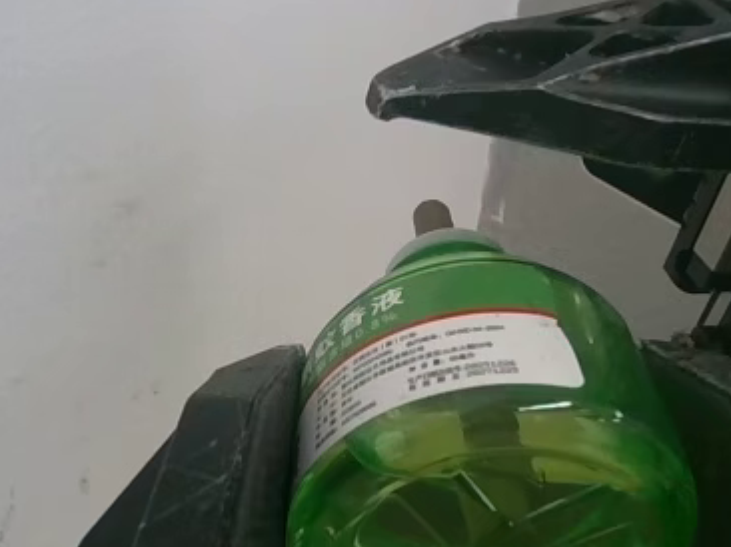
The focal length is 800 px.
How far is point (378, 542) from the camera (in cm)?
7.5
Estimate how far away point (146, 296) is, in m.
0.311
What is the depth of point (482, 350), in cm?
7.3
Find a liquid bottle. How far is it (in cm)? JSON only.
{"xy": [480, 466], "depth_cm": 7.0}
